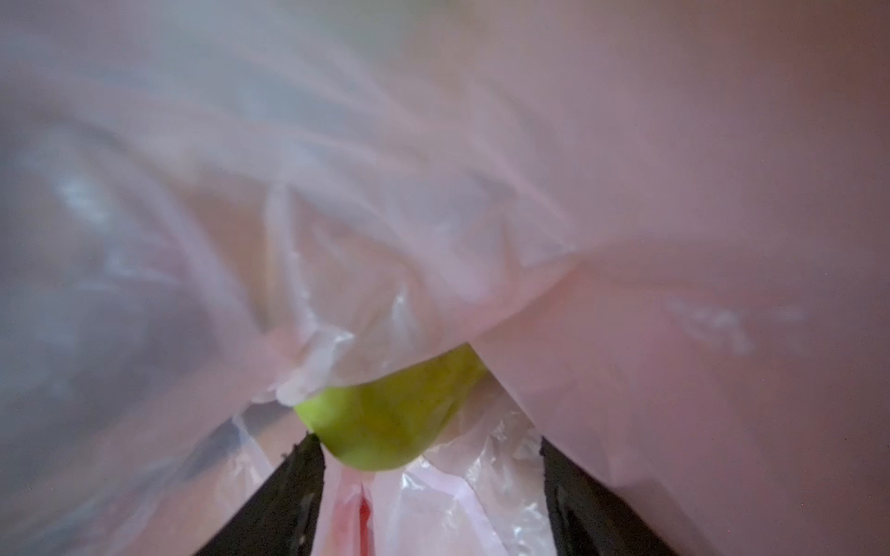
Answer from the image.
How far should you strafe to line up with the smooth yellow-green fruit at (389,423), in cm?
left: 1.2 cm
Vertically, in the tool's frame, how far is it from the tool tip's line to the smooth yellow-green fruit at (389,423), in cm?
up: 0.7 cm
